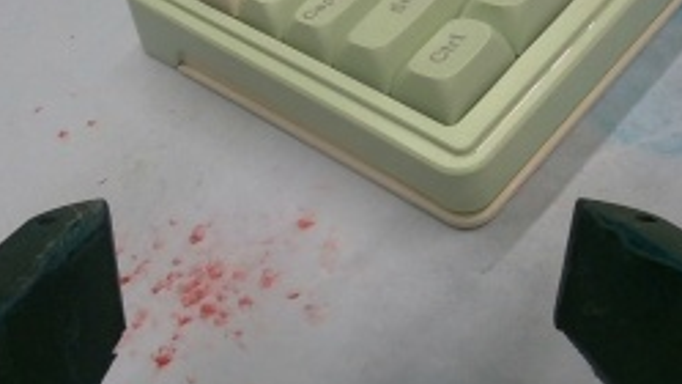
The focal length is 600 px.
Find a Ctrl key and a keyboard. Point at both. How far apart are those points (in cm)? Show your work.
Ctrl key: at (464, 58), depth ≈ 12.6 cm
Keyboard: at (428, 56), depth ≈ 12.9 cm
Gap in the image plane ≈ 0.7 cm
Depth gap = 12.9 - 12.6 = 0.3 cm
Straight-line distance = √(gap in the image plane² + depth gap²) = √(0.7² + 0.3²) = 0.8 cm
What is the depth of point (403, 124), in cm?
13.2
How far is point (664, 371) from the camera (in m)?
0.080
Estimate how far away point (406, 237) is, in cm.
14.4
